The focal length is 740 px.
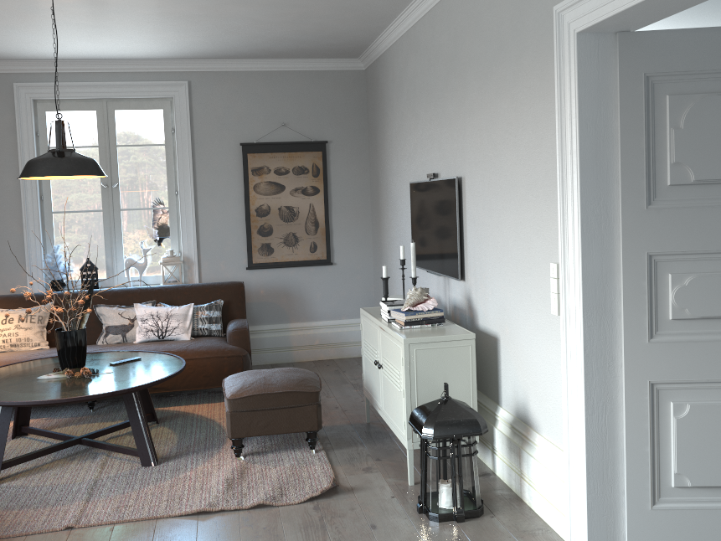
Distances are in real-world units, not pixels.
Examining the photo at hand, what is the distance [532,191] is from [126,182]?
4.26 meters

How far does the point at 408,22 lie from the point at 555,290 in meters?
2.76

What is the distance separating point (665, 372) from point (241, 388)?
7.55 feet

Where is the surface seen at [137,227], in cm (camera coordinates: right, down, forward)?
(-197, -38, 656)

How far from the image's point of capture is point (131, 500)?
3738 millimetres

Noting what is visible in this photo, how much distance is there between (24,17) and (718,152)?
423 centimetres

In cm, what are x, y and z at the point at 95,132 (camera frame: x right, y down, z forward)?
(-231, -120, 642)

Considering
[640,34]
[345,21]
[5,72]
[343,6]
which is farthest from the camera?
[5,72]

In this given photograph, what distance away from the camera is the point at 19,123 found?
20.4 ft

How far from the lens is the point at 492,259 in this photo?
3.89m

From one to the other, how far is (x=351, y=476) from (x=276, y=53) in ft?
12.5

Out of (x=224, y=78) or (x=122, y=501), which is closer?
(x=122, y=501)

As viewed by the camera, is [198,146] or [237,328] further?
[198,146]

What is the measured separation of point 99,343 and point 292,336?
176 cm

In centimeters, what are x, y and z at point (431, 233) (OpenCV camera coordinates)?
(46, -24, 484)

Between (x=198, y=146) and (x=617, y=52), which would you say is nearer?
(x=617, y=52)

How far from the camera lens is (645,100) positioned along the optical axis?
285 centimetres

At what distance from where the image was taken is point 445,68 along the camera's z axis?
4.46 meters

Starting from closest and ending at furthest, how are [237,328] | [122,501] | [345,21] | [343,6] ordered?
[122,501] < [343,6] < [345,21] < [237,328]

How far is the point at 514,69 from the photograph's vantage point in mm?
3456

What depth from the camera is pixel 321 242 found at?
268 inches

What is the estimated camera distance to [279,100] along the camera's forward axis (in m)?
6.65

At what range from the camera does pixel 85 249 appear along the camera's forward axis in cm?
649
